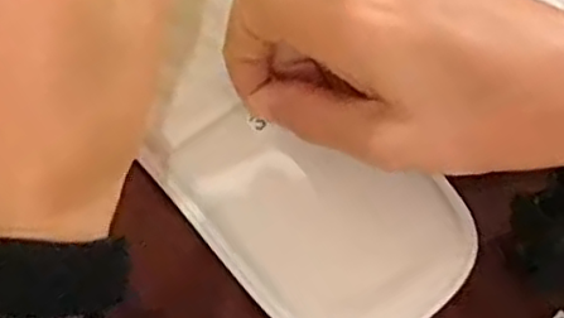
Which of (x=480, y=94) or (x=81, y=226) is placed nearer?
(x=81, y=226)

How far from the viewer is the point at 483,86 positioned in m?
0.248

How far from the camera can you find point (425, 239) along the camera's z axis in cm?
29.0

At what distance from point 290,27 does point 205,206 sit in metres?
0.074

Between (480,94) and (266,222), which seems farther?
(266,222)

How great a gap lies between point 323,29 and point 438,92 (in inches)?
1.59

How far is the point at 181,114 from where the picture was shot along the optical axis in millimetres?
302

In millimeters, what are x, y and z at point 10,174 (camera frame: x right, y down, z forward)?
(-73, 4, 210)

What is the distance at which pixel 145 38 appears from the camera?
0.218 metres

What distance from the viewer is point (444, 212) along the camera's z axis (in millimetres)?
295

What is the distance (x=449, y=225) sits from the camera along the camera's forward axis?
0.293 m

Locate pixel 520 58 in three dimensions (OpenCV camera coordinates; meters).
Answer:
(0.071, -0.030, 0.245)

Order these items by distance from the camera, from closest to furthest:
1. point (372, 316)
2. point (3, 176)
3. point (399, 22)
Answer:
point (3, 176) → point (399, 22) → point (372, 316)

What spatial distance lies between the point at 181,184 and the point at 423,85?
0.323ft

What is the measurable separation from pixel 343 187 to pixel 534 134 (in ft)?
0.234

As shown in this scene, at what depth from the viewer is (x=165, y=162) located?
11.82 inches

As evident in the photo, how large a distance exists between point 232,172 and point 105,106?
9.2 centimetres

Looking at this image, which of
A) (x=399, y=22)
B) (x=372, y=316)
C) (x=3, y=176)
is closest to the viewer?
(x=3, y=176)

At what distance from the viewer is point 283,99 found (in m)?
0.285

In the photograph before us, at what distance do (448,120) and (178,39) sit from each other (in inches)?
4.58

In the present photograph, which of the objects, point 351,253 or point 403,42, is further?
point 351,253

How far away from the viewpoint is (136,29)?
8.43 inches

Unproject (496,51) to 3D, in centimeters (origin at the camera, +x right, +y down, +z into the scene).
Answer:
(6.4, -3.2, 24.5)
